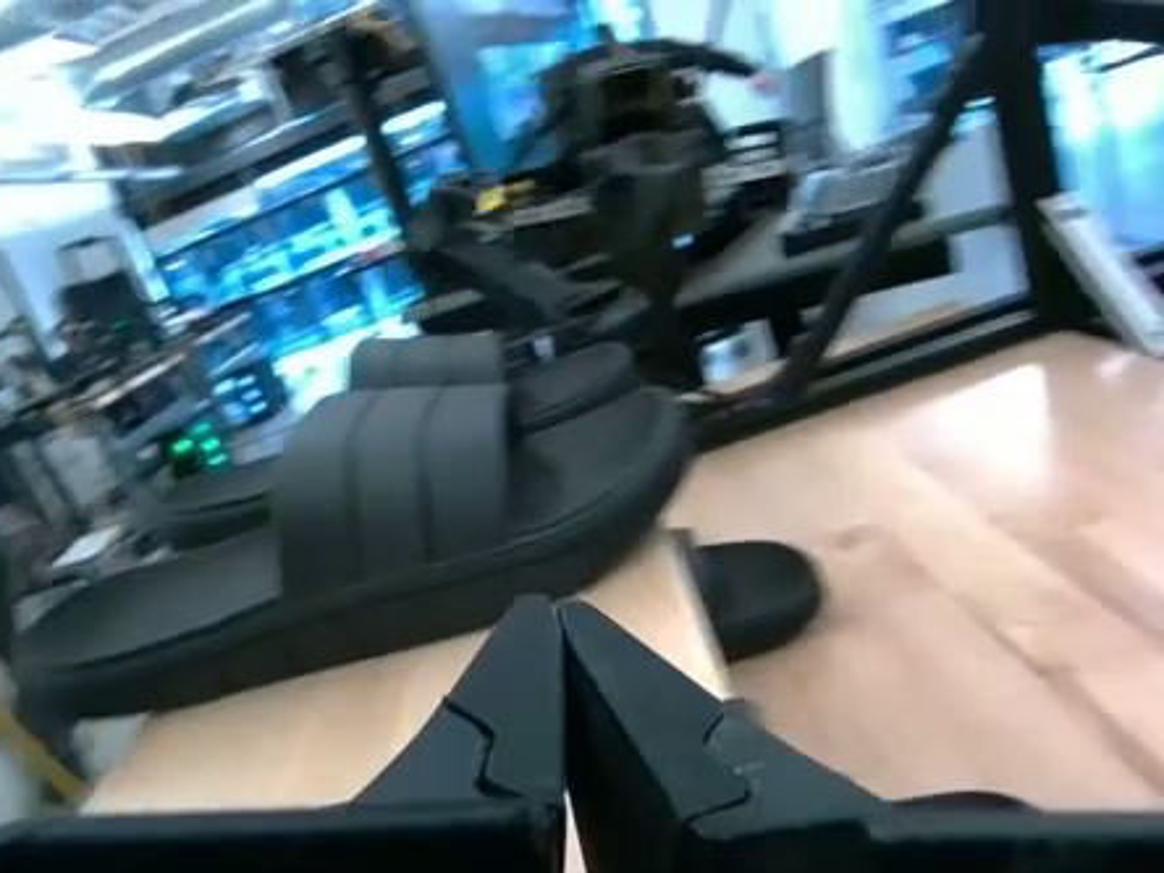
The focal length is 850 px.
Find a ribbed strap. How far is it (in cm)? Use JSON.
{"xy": [394, 460], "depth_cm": 27.0}
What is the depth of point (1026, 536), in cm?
45.8
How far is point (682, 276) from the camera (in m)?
1.104
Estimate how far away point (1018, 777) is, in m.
0.323
